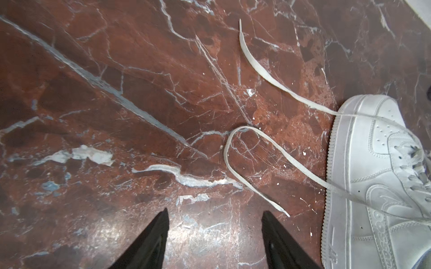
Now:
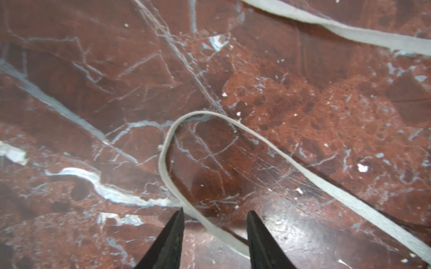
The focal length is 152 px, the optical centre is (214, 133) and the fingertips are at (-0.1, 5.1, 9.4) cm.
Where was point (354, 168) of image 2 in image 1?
[302, 153]
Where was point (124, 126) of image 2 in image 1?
[200, 134]
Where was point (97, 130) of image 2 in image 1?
[181, 136]
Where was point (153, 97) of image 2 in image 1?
[218, 117]
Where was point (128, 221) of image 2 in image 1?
[199, 199]
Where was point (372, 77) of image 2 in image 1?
[304, 115]
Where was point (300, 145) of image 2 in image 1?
[284, 144]
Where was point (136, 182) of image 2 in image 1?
[206, 170]
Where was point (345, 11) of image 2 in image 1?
[294, 88]
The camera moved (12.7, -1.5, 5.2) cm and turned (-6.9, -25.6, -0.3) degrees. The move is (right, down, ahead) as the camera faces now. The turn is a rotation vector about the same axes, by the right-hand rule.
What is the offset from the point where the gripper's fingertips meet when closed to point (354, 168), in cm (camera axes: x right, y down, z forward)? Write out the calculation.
In image 1: (302, 153)
Lens distortion: small
Corrected for the turn = (302, 153) rotated by (6.9, 25.6, 0.3) degrees = (434, 141)
Parallax in x = 434 − 354 = 80 px
Pixels from centre = 434 − 214 = 220 px
Depth = (focal length × move right − pixels from centre × move ahead) ÷ parallax = (152 × 12.7 − 220 × 5.2) ÷ 80 = (1930.4 − 1144) ÷ 80 = 786.4 ÷ 80 = 9.8 cm
Right of the camera ≈ 9.0 cm
Down from the camera ≈ 2.1 cm
Offset = (right, down, depth) − fingertips = (9.0, 2.1, 9.8) − (-0.1, 5.1, 9.4) = (9.1, -3.0, 0.4) cm
Between the fingers? no
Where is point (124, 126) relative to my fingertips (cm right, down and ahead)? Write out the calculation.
In image 1: (200, 134)
Lens distortion: small
Corrected for the turn = (200, 134) rotated by (6.9, 25.6, 0.3) degrees = (271, 115)
Parallax in x = 271 − 124 = 147 px
Pixels from centre = 271 − 214 = 57 px
Depth = (focal length × move right − pixels from centre × move ahead) ÷ parallax = (152 × 12.7 − 57 × 5.2) ÷ 147 = (1930.4 − 296.4) ÷ 147 = 1634 ÷ 147 = 11.1 cm
Right of the camera = (x − centre x) × depth ÷ focal length = (124 − 214) × 11.1 ÷ 152 = -6.6 cm
Down from the camera = (y − centre y) × depth ÷ focal length = (126 − 133) × 11.1 ÷ 152 = -0.5 cm
Offset = (right, down, depth) − fingertips = (-6.6, -0.5, 11.1) − (-0.1, 5.1, 9.4) = (-6.5, -5.6, 1.7) cm
Between the fingers? no
